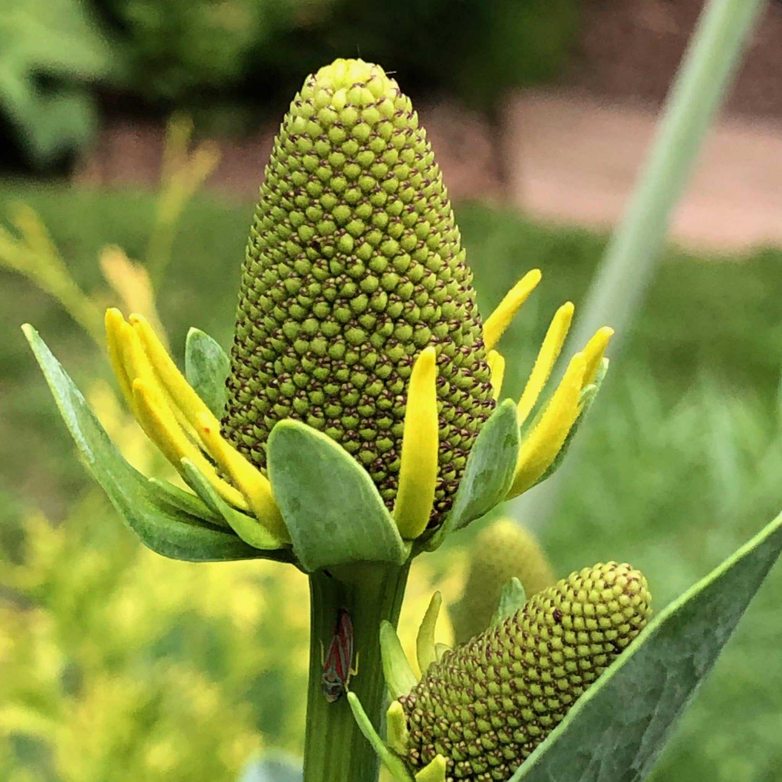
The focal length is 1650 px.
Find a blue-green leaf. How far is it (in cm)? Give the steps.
Position in the image: (132, 484)
Edges: (22, 327), (207, 559)
Size in pixels = sqrt((207 - 22)^2 + (559 - 327)^2) = 297 px
Real size: about 2.2 cm
Depth = focal length * real size / size in pixels = 1650 * 2.2 / 297 = 12.2 cm
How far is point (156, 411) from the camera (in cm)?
11.9
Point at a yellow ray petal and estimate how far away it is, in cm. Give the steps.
Position in the image: (418, 449)
Edges: (411, 538), (428, 347)
Size in pixels = sqrt((428 - 411)^2 + (538 - 347)^2) = 192 px
Real size: about 1.3 cm
Depth = focal length * real size / size in pixels = 1650 * 1.3 / 192 = 11.2 cm
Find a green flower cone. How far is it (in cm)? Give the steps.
Position in the image: (354, 285)
Edges: (342, 60), (388, 508)
Size in pixels = sqrt((388 - 342)^2 + (508 - 60)^2) = 450 px
Real size: about 3.3 cm
Depth = focal length * real size / size in pixels = 1650 * 3.3 / 450 = 12.1 cm
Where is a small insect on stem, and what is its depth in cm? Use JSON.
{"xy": [338, 659], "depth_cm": 12.6}
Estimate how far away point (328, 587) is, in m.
0.128
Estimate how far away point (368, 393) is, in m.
0.121
